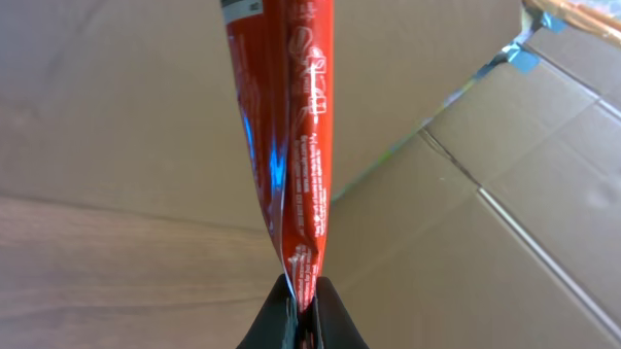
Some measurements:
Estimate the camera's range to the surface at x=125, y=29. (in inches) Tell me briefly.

It's 13.4 inches away.

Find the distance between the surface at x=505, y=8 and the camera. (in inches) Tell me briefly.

The depth is 24.3 inches.

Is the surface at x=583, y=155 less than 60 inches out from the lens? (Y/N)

Y

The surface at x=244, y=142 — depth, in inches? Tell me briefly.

About 21.3 inches from the camera.

